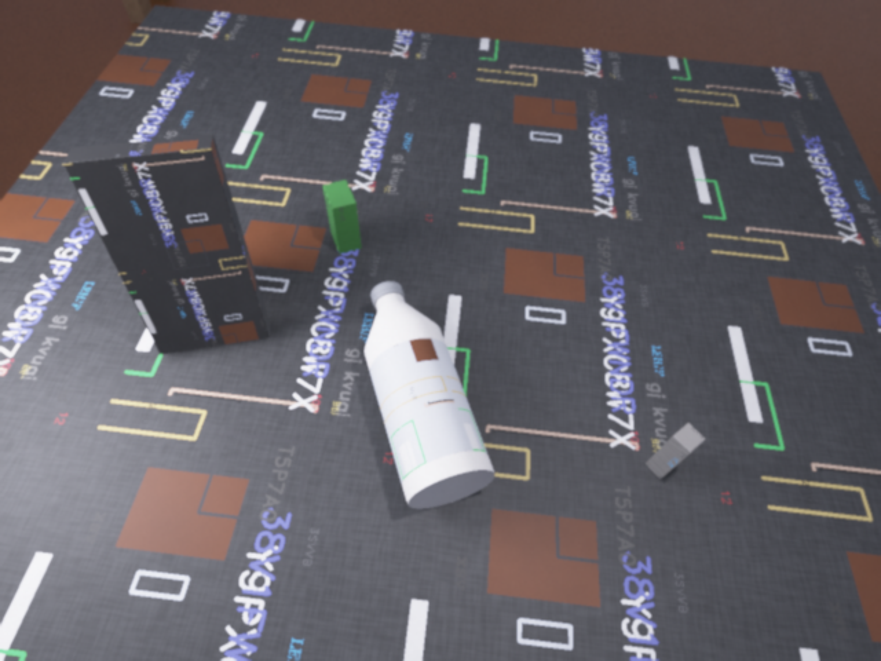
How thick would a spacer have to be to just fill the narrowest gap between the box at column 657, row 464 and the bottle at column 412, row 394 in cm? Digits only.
13.8
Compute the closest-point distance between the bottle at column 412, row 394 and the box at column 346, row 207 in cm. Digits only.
8.9
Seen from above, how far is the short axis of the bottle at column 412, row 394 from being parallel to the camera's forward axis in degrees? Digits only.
72
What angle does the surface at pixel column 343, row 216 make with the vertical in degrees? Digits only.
0
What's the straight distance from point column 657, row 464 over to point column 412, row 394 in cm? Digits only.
21.5
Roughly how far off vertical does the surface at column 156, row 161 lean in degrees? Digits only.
15
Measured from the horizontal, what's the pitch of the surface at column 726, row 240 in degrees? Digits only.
0
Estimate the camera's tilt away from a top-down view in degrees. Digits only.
34
